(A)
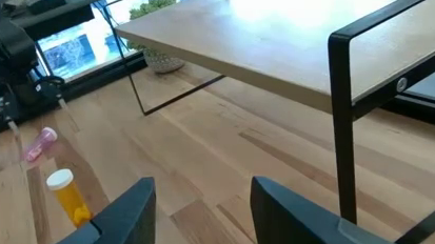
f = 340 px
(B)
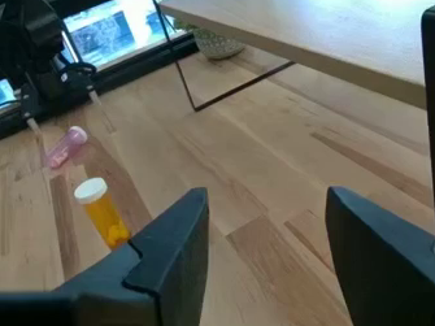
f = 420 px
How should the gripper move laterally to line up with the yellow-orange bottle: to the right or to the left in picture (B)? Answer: left
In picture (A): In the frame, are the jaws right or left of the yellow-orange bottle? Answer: right
